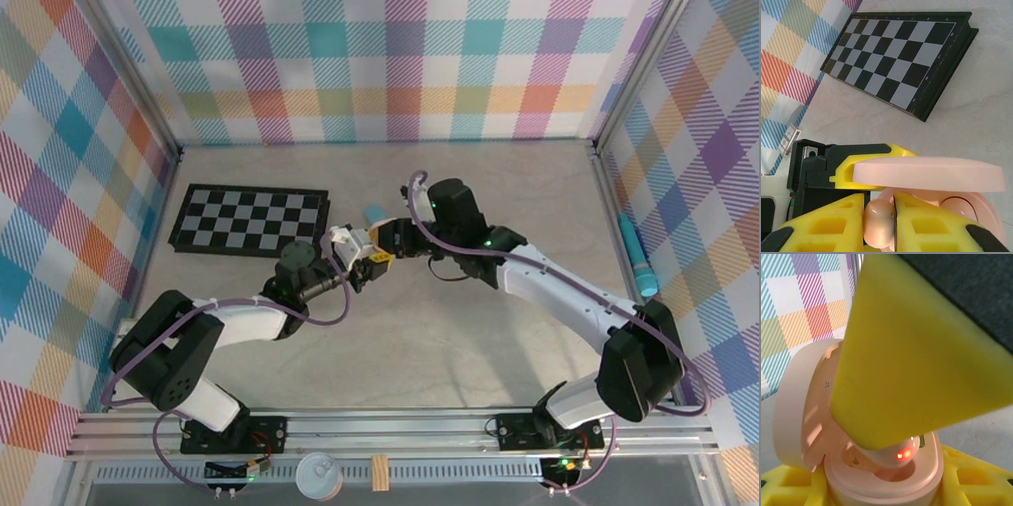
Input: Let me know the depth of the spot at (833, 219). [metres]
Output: Approx. 0.069m.
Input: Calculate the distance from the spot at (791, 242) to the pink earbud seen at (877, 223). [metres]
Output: Approx. 0.037m.
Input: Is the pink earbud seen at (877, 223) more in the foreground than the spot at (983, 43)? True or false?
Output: True.
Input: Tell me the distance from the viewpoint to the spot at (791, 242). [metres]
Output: Approx. 0.054m.
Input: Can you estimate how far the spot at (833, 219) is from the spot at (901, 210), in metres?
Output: Approx. 0.024m.
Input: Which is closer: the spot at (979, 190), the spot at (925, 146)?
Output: The spot at (979, 190).
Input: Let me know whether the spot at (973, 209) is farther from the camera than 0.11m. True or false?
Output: False.
